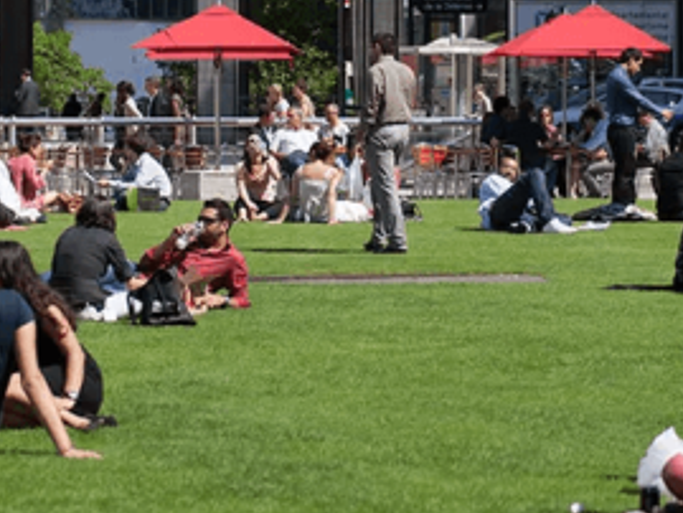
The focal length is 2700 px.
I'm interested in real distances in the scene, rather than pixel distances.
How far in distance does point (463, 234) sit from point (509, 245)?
1872 mm

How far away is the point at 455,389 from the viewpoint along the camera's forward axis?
554 inches

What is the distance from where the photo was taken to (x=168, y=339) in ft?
55.5

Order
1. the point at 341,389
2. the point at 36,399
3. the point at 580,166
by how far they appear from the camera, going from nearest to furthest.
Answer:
the point at 36,399 → the point at 341,389 → the point at 580,166

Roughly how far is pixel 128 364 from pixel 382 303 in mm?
4464

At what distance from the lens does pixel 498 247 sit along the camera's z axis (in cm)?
2635

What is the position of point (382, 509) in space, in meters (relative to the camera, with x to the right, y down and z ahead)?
(0.15, 0.92, 9.90)

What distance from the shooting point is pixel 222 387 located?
14.2 metres

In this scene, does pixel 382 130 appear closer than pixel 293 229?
Yes

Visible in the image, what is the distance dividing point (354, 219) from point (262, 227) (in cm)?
143

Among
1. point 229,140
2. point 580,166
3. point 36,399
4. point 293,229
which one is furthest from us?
point 229,140

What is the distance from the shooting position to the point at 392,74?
24.8 meters

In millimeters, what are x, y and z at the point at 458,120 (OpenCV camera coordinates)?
(1717, -1997, 39632)

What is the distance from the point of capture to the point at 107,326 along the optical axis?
694 inches

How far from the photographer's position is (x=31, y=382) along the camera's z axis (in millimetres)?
11150

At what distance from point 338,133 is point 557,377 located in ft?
75.6

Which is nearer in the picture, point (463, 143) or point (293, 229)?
point (293, 229)

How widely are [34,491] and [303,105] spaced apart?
29559 mm

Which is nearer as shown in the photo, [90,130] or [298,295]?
[298,295]

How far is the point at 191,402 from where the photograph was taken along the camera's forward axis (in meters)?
13.5

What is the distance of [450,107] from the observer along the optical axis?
5623 cm

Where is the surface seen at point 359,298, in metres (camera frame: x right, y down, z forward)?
(0.13, 0.31, 20.00)

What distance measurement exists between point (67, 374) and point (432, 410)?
1.91 metres
